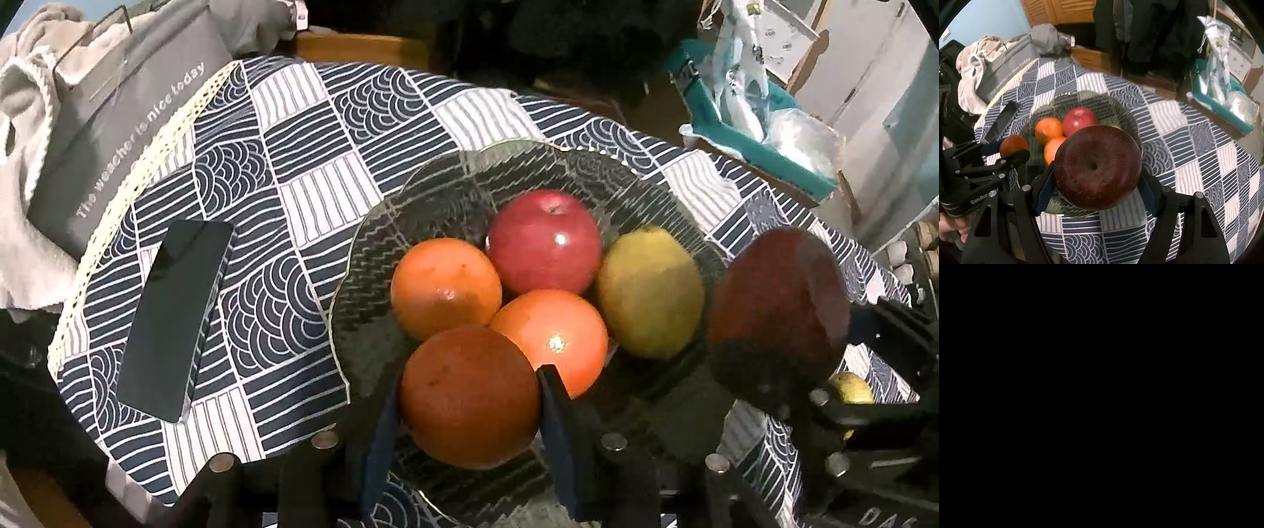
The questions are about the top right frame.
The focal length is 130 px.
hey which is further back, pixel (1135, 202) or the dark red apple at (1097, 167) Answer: I think pixel (1135, 202).
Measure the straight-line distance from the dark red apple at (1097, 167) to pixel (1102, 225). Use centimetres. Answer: That's roughly 15.3 centimetres.
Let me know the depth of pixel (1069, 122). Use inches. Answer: Estimated at 8.8 inches.
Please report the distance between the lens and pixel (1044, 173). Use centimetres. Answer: I'd estimate 9.3 centimetres.
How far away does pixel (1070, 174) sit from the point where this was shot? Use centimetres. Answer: The depth is 8.7 centimetres.
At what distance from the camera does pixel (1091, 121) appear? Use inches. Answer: 8.7 inches from the camera.
